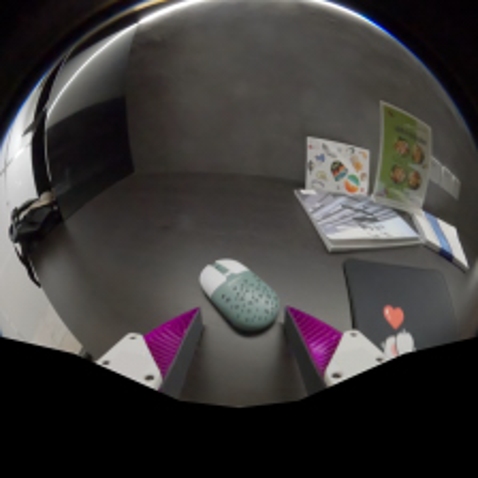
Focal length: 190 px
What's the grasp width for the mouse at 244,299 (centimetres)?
5.8 cm.
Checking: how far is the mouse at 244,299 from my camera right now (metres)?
0.186 m.
